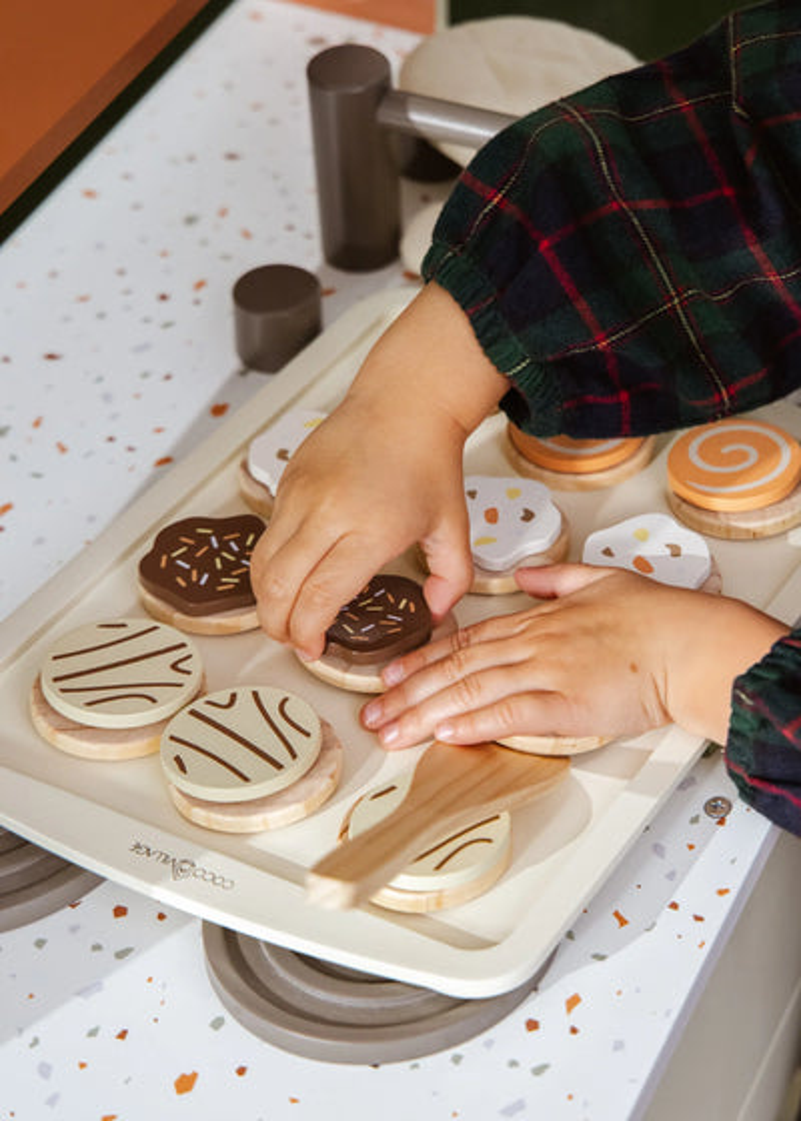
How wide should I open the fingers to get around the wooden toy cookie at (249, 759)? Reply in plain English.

I'd estimate 4.9 centimeters.

